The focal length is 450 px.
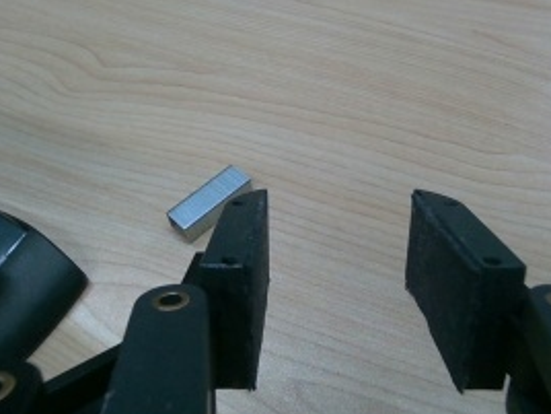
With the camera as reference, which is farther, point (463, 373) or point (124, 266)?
point (124, 266)

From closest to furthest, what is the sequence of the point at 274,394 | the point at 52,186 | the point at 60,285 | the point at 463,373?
the point at 463,373 < the point at 274,394 < the point at 60,285 < the point at 52,186

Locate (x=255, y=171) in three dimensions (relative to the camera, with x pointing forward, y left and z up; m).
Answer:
(0.203, 0.008, 0.016)

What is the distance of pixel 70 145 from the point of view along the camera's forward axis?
0.222 metres

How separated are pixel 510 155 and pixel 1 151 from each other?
242 millimetres

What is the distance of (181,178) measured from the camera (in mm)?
204

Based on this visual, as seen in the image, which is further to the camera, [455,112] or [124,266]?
[455,112]

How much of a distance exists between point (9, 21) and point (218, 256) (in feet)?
0.999

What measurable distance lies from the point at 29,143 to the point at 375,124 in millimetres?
170

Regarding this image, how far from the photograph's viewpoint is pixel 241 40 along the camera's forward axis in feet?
0.875

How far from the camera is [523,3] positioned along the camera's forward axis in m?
0.272

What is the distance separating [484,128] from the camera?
20.8 centimetres

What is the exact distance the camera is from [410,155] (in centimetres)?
20.2

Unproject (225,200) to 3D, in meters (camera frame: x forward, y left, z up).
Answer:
(0.184, 0.020, 0.003)

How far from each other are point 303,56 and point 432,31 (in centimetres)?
8.0

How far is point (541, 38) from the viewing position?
24.9cm

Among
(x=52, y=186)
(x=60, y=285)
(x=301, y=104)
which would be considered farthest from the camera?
(x=301, y=104)

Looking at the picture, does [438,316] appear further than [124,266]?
No

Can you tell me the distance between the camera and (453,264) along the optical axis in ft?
0.256

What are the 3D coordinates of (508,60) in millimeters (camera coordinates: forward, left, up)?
(238, -130, 81)

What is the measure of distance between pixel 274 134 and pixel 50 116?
0.118 m

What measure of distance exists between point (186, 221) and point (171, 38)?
147 mm

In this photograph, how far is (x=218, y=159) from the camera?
0.685 feet
